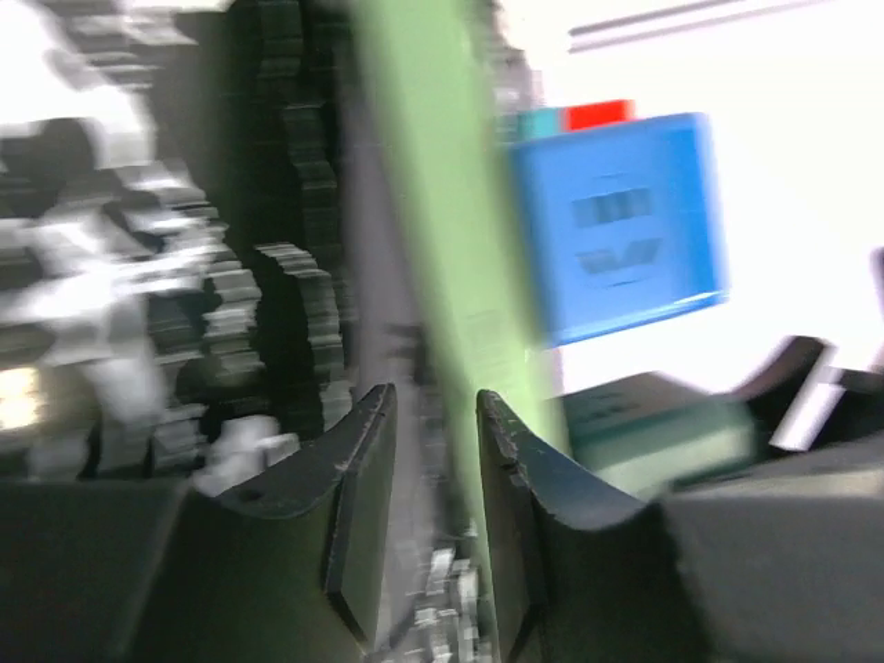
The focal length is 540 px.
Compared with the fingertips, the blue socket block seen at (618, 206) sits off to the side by 5.1 cm right.
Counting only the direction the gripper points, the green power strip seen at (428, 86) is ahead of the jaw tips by 5.6 cm.
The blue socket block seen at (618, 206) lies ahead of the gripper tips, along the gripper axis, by 4.5 cm.
